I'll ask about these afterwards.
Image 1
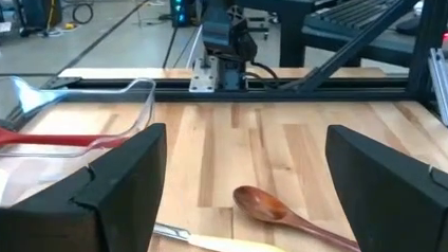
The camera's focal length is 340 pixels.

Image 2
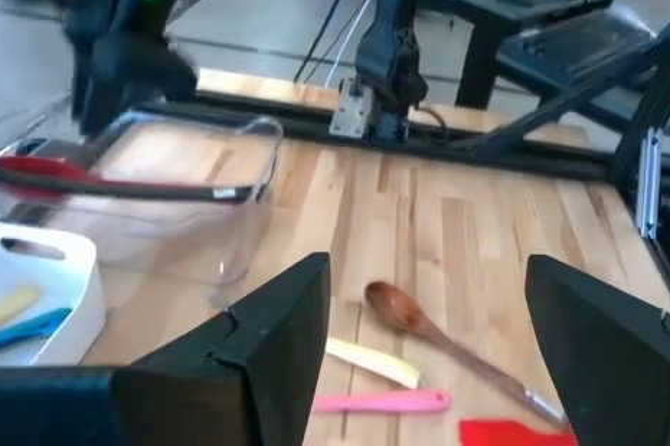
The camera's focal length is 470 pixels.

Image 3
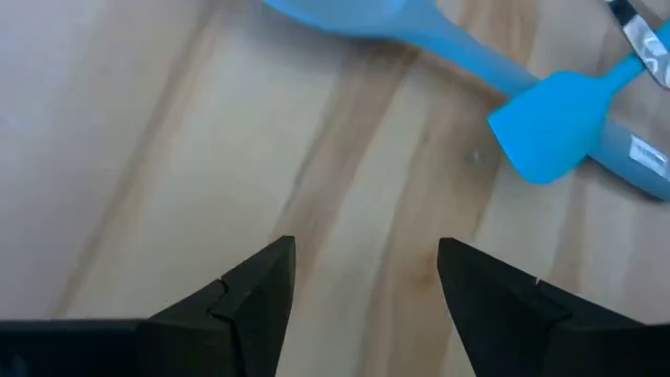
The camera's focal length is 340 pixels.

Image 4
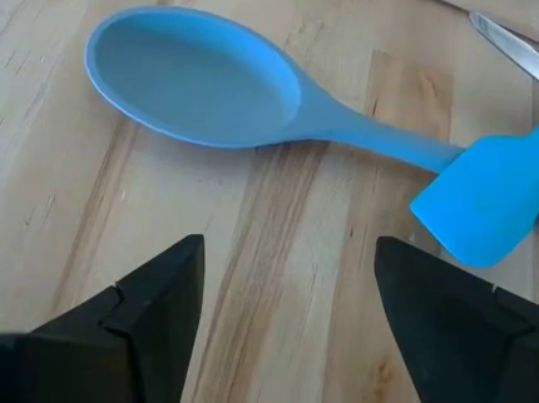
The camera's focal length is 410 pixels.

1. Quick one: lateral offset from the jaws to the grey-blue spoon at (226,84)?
Best guess: 22 mm to the left.
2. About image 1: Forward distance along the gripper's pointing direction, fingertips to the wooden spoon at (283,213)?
Approx. 212 mm.
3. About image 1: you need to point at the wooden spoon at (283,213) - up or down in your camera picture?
It's down.
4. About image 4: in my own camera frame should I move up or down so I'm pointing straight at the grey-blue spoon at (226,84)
Shift up, then it points at the grey-blue spoon at (226,84).
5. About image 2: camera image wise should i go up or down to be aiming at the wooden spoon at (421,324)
It's down.
